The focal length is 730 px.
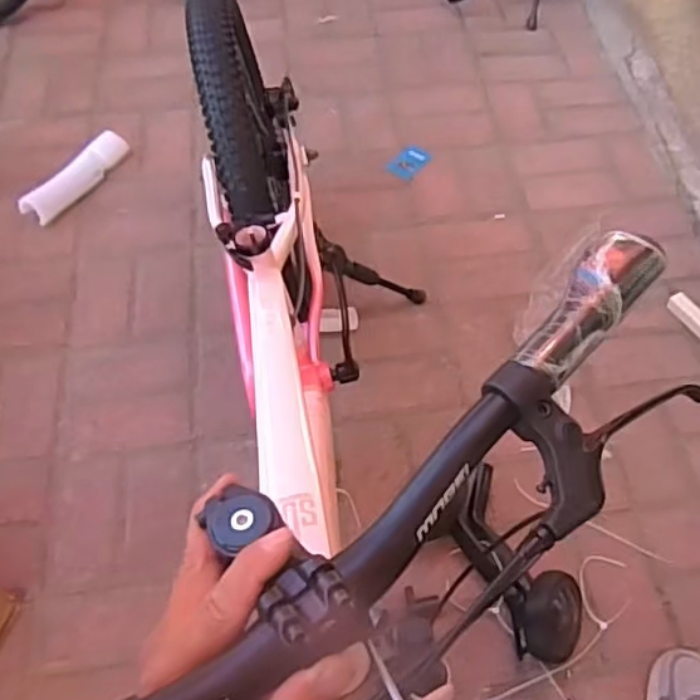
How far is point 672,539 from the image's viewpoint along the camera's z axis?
0.941 meters

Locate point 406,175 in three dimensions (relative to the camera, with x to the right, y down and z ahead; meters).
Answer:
(0.114, -0.319, 1.376)

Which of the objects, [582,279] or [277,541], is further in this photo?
[582,279]

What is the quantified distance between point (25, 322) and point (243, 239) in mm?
584

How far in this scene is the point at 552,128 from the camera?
1.426m

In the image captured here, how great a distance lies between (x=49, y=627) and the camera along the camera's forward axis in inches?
36.48

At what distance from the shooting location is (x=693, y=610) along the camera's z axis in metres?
0.897

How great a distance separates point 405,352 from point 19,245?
667 millimetres

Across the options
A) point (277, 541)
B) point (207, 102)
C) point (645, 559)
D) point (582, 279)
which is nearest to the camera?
point (277, 541)

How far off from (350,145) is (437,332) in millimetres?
453

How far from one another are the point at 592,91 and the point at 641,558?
0.938m

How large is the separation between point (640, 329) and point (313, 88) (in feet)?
2.610

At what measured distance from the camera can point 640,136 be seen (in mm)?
1407

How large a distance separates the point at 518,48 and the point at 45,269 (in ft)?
3.456

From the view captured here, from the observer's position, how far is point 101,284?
1.230 metres

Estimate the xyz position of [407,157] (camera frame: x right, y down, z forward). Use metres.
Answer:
(0.119, -0.358, 1.402)

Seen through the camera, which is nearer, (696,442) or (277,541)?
(277,541)

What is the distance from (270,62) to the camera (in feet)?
5.013

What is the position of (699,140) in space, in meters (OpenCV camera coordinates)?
(0.700, -0.412, 1.419)

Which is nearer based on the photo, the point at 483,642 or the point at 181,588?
the point at 181,588

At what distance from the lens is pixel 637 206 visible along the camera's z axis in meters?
1.263

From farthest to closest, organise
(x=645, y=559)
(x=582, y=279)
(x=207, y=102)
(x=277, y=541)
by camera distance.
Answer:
(x=645, y=559)
(x=207, y=102)
(x=582, y=279)
(x=277, y=541)

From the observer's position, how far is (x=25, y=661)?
90.0cm
